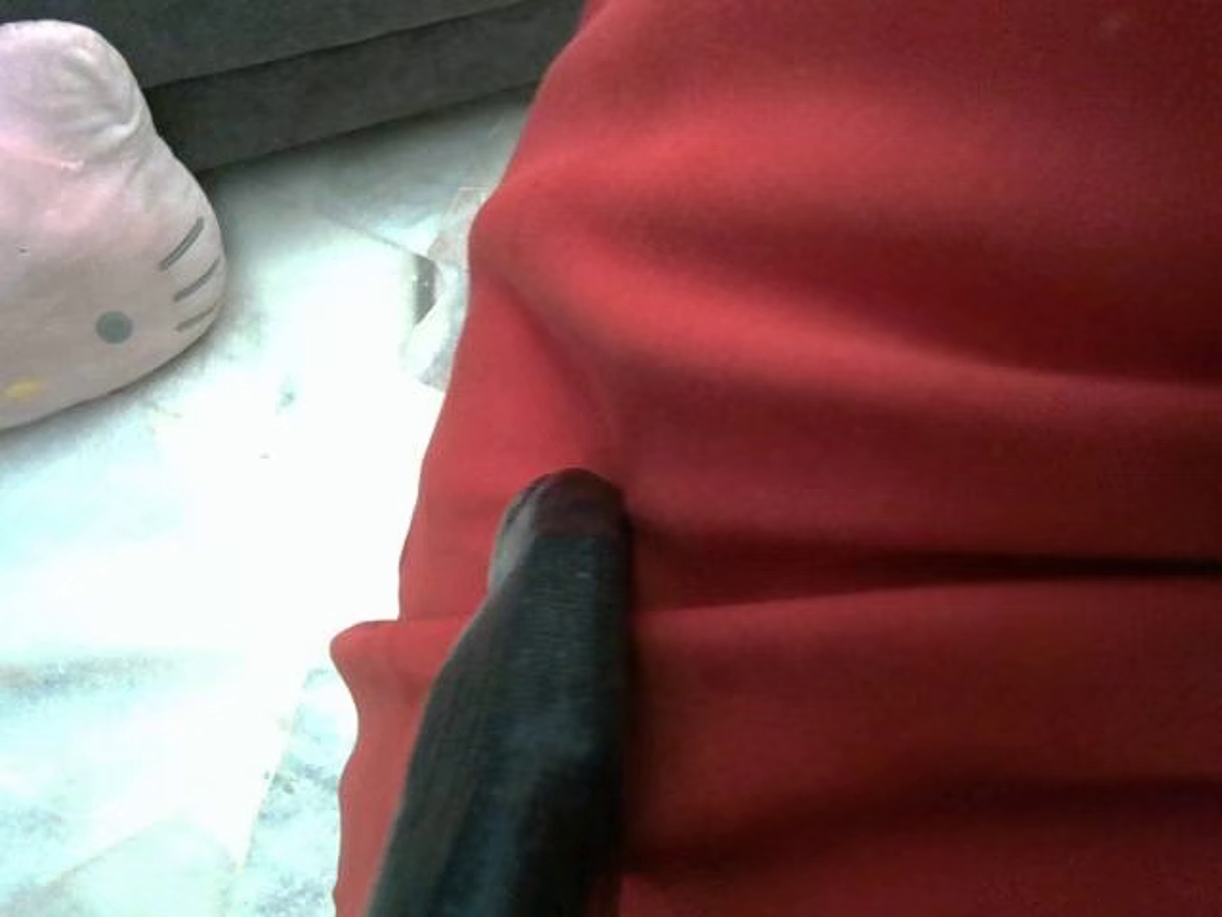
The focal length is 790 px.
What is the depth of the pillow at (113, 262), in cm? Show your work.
Physical size ~ 31.2 cm
Edge pixels: (113, 48), (113, 390)
Apparent size = 390 - 48 = 342 px
Distance = focal length * physical size / apparent size = 790 * 31.2 / 342 = 72.1 cm
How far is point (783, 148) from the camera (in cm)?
7.4
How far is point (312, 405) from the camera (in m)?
0.859
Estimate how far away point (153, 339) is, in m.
0.783
